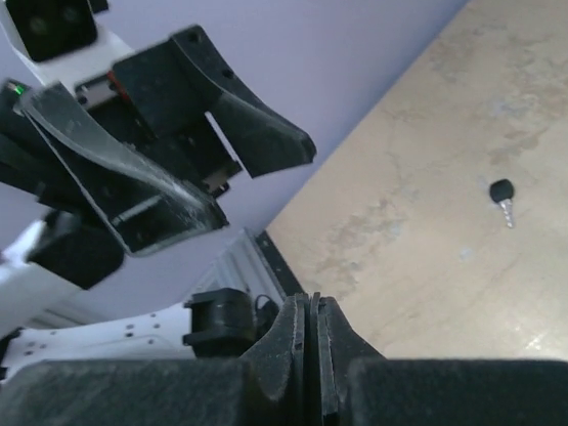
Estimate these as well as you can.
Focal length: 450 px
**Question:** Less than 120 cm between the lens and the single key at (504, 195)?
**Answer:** Yes.

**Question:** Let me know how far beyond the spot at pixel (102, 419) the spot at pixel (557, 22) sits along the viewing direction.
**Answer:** 52.2 cm.

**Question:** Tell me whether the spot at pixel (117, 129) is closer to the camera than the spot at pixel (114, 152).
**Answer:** No.

